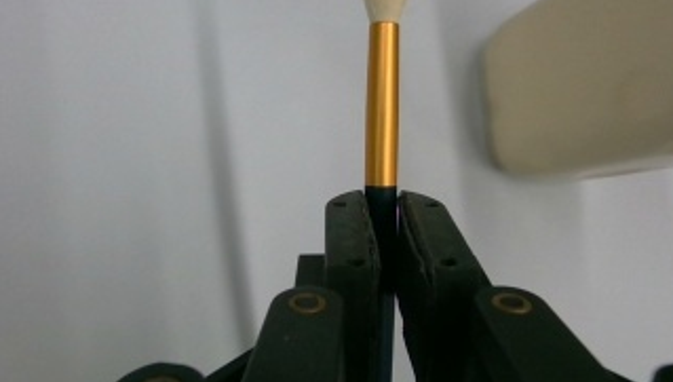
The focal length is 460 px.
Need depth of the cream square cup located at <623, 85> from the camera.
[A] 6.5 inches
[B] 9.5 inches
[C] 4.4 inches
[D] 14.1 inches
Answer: A
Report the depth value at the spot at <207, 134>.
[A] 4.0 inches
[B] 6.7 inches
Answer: B
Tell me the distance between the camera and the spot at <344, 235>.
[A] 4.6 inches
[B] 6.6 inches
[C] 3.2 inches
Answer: C
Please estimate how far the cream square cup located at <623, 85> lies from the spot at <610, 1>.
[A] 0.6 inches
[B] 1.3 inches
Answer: B
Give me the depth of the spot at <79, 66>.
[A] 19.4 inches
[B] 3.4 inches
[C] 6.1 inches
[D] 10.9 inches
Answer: C
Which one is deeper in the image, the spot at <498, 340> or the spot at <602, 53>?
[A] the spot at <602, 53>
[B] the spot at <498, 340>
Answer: A
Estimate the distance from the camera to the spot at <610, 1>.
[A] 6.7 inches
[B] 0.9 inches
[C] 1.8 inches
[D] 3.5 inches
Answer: A
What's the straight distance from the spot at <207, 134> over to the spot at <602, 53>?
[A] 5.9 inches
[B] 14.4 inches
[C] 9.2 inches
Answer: A
